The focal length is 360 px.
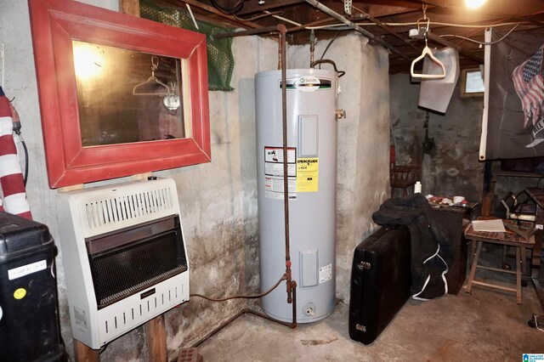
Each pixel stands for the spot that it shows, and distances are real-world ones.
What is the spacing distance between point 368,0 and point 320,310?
2152 mm

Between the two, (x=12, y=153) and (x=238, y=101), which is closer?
(x=12, y=153)

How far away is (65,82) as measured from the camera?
1.48 metres

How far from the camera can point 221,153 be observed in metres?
2.47

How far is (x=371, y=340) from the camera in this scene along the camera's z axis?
96.4 inches

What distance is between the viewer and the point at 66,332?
168cm

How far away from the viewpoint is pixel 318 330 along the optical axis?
262 cm

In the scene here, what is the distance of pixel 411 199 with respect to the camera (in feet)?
9.75

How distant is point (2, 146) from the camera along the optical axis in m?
1.31

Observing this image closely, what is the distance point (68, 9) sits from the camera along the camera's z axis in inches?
56.8

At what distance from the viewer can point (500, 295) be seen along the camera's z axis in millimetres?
3107

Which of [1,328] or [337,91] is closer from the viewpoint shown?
[1,328]

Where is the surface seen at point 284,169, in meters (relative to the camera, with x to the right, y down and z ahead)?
(0.08, -0.08, 2.35)

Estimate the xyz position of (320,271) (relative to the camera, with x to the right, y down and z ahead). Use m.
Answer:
(0.35, 0.66, 2.61)

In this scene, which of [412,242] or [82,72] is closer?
[82,72]

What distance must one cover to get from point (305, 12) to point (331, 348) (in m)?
2.30

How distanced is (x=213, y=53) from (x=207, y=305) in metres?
1.70

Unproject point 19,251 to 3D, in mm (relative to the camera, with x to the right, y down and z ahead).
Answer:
(-733, 203, 1036)

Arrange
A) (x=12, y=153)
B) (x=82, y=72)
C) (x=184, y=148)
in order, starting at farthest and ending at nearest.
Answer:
(x=184, y=148), (x=82, y=72), (x=12, y=153)

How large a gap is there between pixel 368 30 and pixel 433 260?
6.24 ft

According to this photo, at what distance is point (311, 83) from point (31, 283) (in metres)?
1.86

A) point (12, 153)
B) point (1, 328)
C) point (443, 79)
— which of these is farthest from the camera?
point (443, 79)

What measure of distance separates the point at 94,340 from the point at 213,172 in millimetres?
1208
